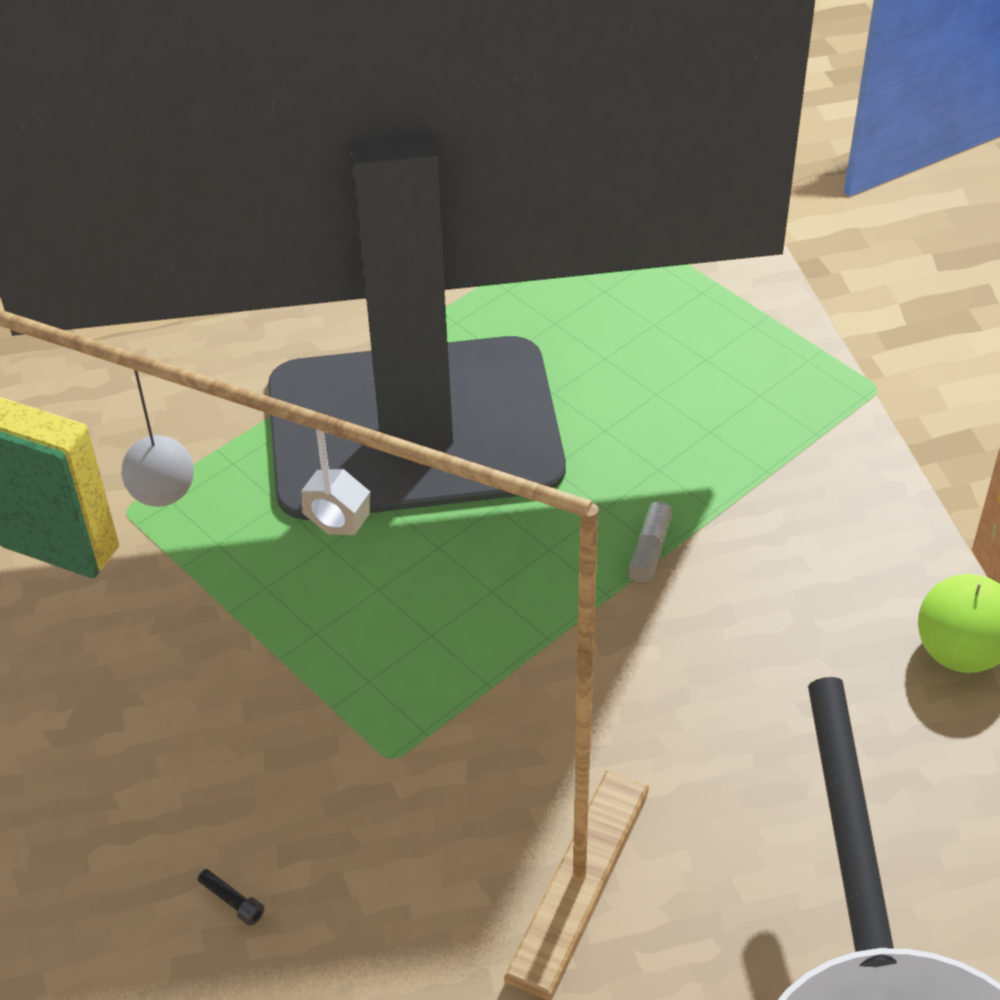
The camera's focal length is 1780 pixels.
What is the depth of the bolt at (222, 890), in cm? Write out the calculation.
Physical size: about 4.8 cm
Edges: (199, 873), (260, 918)
Size in the image = sqrt((260 - 199)^2 + (918 - 873)^2) = 76 px
Distance = focal length * physical size / size in the image = 1780 * 4.8 / 76 = 112.4 cm
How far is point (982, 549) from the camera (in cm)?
202.1
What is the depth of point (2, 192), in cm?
116.9
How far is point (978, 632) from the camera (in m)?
1.178
